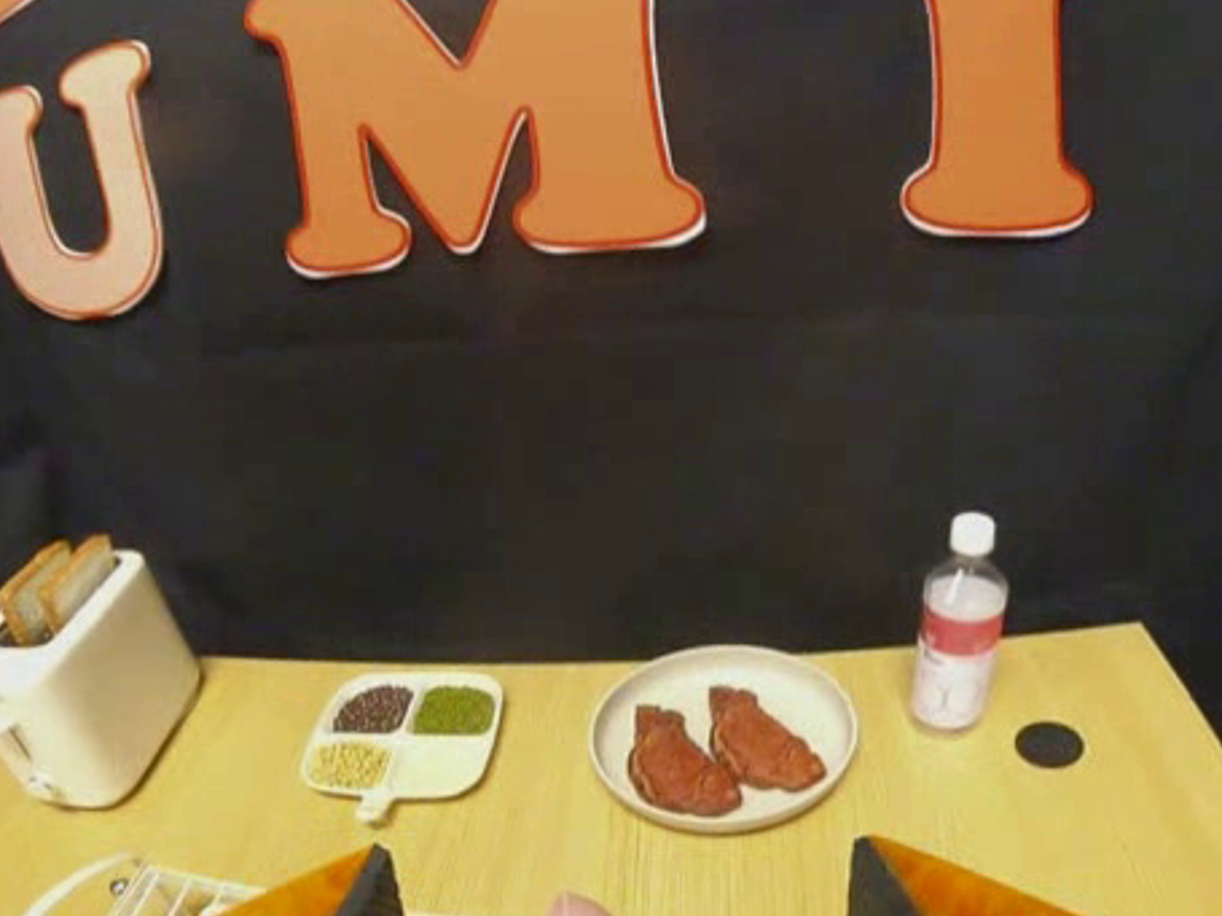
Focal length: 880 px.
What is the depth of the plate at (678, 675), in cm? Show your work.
Real span: about 19.4 cm
Edges: (592, 738), (858, 738)
Apparent span = 858 - 592 = 266 px
Depth = focal length * real span / apparent span = 880 * 19.4 / 266 = 64.2 cm
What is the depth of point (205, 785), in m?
0.61
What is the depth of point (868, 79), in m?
0.53
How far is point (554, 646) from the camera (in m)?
0.83
